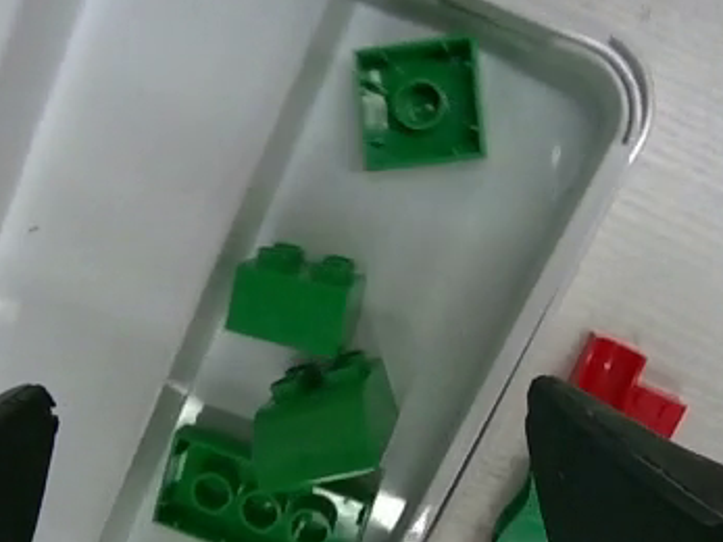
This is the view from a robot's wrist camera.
(1) gripper needs to avoid the green lego seen at (421, 115) — move left or right?
Solution: left
(2) To bring the green lego seen at (421, 115) over to the green brick seen at (296, 303), does the robot need to move it down or up in the image?
Solution: down
(3) I need the green brick seen at (296, 303) at the green lego seen at (421, 115). Do I move it left or right in the picture?
Solution: right
